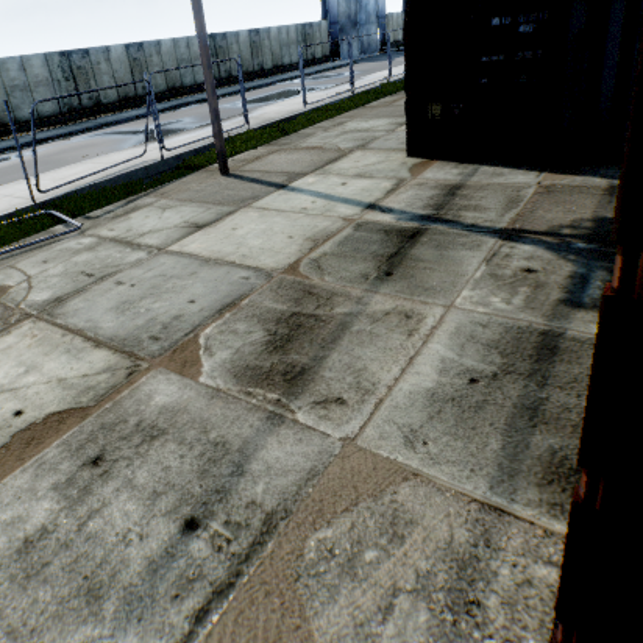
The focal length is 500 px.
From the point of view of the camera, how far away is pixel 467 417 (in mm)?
3642

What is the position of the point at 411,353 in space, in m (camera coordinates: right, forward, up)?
(0.71, 4.30, -0.23)

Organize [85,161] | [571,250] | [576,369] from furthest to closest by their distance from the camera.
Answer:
[85,161], [571,250], [576,369]

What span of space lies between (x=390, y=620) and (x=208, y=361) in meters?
2.46

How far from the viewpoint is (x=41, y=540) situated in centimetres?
295

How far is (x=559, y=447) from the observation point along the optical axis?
133 inches

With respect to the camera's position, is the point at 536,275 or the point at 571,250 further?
the point at 571,250

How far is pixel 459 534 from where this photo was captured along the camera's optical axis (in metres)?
2.91

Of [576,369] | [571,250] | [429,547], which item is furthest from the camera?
[571,250]

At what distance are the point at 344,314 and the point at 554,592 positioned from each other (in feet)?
8.98

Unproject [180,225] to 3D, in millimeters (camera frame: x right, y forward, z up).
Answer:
(-2254, 7597, 1543)

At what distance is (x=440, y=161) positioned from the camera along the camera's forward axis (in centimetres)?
939

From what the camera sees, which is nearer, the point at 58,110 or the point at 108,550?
the point at 108,550

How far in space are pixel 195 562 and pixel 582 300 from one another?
3.90 m

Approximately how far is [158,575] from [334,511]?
3.32ft

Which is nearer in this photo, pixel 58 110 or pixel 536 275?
pixel 536 275

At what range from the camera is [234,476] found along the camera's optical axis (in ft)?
10.8

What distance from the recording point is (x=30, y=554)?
287 cm

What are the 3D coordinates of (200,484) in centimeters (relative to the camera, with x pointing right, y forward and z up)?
(-78, 325, -101)

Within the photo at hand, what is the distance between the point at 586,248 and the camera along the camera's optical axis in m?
5.71

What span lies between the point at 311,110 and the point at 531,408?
16.4 meters

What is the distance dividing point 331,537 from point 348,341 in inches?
74.4

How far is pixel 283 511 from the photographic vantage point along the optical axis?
10.1 ft
